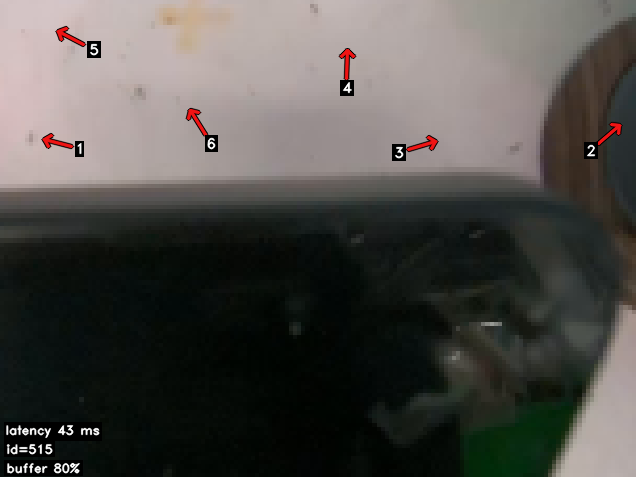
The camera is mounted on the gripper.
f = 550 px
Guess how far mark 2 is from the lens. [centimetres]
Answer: About 18.2 centimetres
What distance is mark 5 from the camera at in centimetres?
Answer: About 18.7 centimetres
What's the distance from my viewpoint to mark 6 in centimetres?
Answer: About 18.3 centimetres
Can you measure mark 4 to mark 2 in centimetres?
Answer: About 7.9 centimetres
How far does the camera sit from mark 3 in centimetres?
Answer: About 18.8 centimetres
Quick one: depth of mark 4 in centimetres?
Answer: About 19.5 centimetres
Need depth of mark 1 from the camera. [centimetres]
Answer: About 17.4 centimetres
